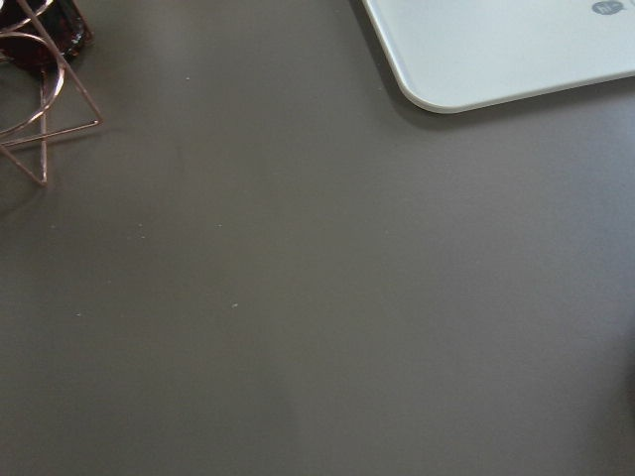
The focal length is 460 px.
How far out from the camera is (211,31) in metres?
0.378

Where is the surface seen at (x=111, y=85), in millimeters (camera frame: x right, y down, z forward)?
(-159, -120, 355)

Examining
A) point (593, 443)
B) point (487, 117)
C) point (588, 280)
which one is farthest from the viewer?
point (487, 117)

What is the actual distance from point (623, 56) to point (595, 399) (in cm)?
26.7

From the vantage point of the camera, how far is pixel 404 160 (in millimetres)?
324

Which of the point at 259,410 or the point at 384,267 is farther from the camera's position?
the point at 384,267

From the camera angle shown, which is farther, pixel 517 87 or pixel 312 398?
pixel 517 87

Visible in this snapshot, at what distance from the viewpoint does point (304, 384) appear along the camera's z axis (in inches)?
10.35

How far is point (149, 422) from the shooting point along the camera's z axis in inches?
10.07

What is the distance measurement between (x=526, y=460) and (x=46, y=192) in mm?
342

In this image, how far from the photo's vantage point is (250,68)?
36.1cm

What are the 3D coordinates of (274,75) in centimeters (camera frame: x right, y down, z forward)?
(-3.4, -12.8, 35.8)

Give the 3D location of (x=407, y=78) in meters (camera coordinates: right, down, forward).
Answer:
(0.067, -0.121, 0.345)

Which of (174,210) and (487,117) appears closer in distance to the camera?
(174,210)

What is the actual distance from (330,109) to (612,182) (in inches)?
7.97

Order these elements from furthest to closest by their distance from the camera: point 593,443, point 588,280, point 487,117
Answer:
1. point 487,117
2. point 588,280
3. point 593,443

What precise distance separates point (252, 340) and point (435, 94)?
0.219 m

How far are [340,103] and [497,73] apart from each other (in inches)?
4.76

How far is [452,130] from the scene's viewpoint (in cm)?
33.4

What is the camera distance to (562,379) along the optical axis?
10.33 inches

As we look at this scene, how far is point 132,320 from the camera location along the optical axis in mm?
280

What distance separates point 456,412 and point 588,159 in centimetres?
20.1

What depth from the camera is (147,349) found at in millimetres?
272
